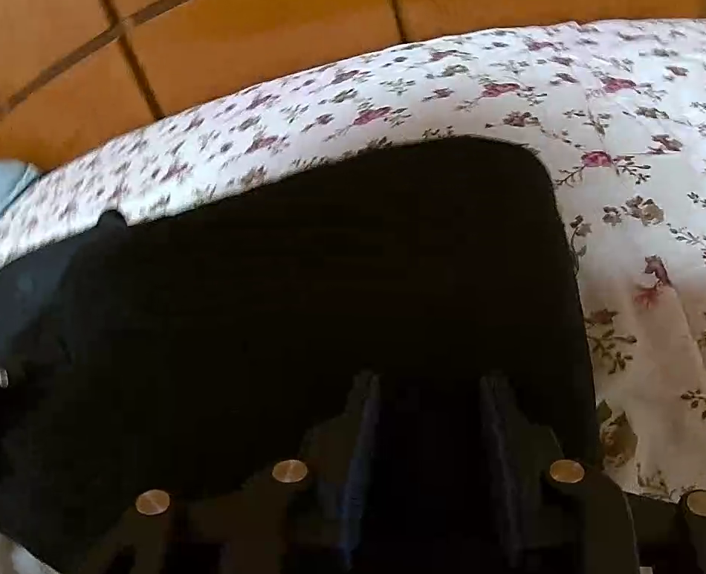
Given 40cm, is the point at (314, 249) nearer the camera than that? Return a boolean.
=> True
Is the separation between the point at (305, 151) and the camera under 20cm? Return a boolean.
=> False
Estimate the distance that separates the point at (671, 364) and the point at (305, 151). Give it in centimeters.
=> 28.9cm.
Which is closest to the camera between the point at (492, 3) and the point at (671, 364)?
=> The point at (671, 364).
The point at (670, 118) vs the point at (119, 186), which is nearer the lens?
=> The point at (670, 118).
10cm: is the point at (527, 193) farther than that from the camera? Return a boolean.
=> True
